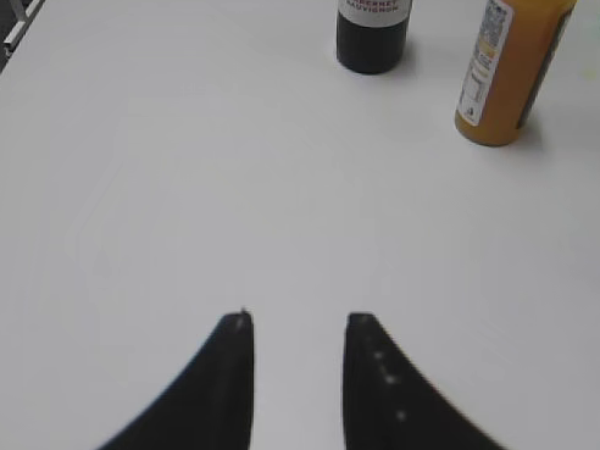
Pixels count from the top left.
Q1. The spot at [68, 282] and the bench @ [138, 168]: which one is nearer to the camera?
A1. The spot at [68, 282].

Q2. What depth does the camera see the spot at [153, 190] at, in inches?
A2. 17.8 inches.

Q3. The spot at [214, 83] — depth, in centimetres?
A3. 52.8 centimetres.

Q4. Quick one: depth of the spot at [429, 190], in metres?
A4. 0.445 metres.

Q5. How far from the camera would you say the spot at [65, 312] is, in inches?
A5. 15.3 inches.

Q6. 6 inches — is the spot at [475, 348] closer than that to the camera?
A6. No.

